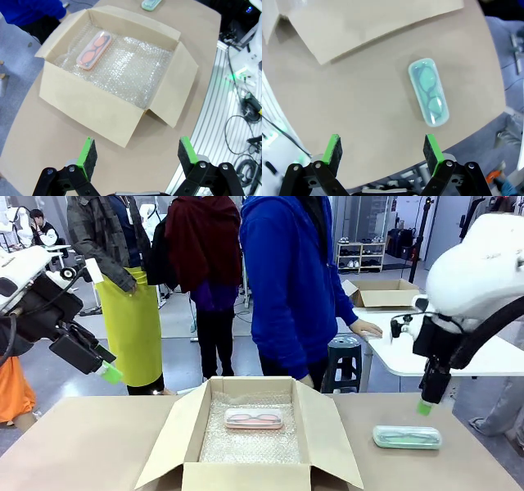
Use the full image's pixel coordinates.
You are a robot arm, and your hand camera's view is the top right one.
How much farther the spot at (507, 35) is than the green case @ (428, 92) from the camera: 0.915 metres.
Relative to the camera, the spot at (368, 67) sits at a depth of 0.309 metres.
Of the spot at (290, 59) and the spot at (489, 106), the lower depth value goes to the spot at (290, 59).
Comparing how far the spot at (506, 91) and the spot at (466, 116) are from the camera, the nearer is the spot at (466, 116).
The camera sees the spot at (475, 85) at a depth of 0.354 metres.
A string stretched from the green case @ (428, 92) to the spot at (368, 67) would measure 0.140 metres.
